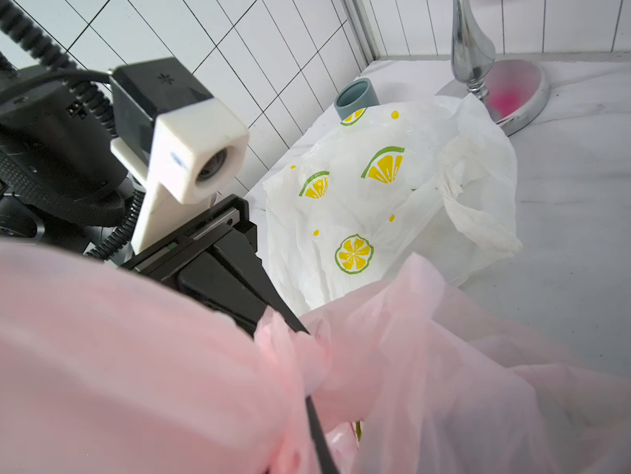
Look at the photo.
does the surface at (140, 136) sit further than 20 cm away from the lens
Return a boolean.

False

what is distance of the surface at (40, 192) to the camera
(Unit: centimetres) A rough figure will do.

Close to 13 cm.

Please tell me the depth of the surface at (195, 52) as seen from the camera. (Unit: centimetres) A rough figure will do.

About 55 cm from the camera.

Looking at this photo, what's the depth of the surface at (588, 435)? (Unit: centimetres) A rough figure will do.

Its depth is about 22 cm.

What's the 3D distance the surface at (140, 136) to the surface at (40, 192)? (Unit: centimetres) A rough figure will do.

10 cm or so.

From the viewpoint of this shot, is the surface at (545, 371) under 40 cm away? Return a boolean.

True

